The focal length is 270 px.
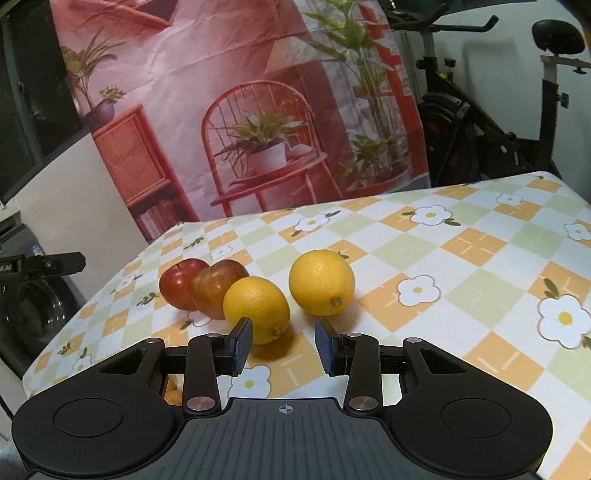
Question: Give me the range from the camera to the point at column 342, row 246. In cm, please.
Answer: Roughly 33.6 cm from the viewpoint.

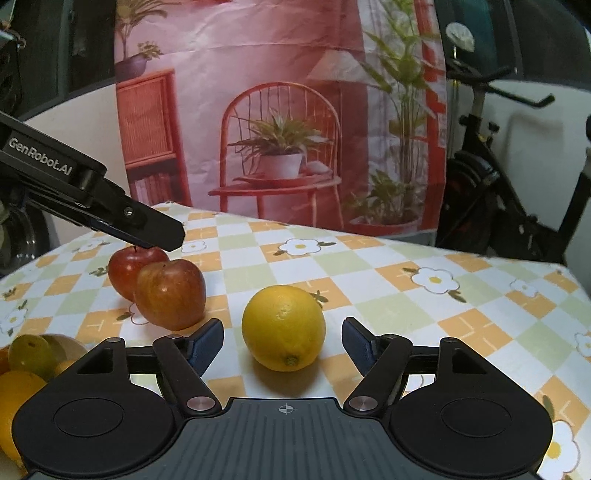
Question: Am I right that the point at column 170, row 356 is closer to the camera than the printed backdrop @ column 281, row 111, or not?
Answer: yes

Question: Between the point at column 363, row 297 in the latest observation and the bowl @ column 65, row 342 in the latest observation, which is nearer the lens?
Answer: Going with the bowl @ column 65, row 342 in the latest observation.

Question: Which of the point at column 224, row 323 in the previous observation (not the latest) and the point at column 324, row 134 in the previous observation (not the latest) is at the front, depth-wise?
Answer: The point at column 224, row 323 in the previous observation (not the latest) is the nearer one.

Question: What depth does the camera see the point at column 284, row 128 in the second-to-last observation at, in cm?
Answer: It's 90.9 cm away.

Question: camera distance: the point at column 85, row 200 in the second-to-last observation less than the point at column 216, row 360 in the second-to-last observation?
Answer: no

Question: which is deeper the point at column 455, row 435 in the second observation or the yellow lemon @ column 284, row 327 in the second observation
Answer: The yellow lemon @ column 284, row 327 in the second observation lies farther out.

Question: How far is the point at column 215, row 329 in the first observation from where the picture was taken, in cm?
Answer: 28.8 cm.

